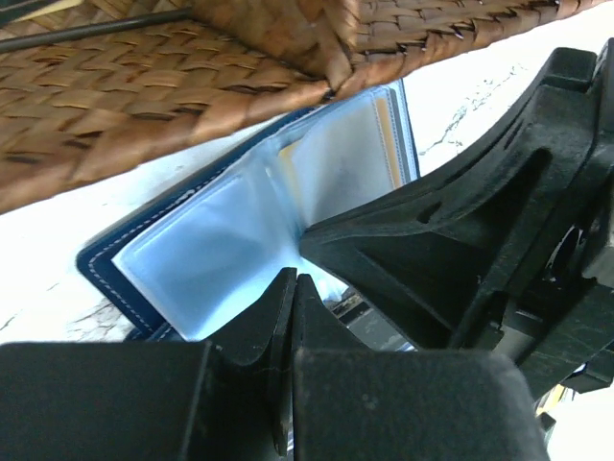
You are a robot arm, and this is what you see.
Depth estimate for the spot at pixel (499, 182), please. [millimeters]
84 mm
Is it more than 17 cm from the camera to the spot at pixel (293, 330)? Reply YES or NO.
NO
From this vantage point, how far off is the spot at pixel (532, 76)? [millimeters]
246 mm
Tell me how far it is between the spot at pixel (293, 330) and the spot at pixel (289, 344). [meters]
0.006 m
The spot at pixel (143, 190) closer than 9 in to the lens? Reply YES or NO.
YES
